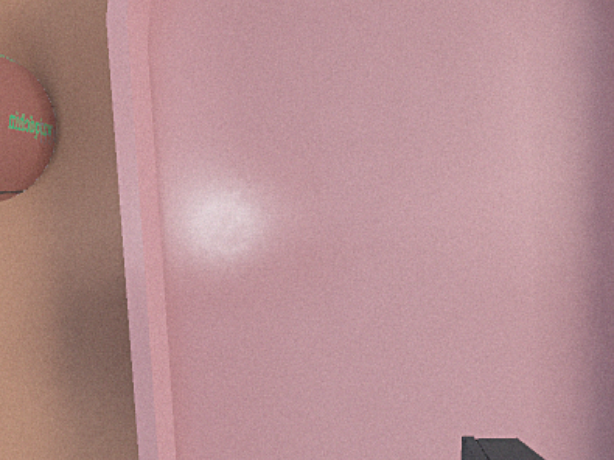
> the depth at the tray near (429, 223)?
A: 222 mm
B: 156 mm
A
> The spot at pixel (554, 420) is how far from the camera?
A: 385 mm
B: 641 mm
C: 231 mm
C
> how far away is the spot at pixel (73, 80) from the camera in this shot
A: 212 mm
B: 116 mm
A
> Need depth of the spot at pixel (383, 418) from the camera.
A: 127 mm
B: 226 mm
B
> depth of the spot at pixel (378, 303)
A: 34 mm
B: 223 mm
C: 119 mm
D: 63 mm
B
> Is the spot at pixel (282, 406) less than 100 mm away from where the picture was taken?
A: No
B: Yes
A
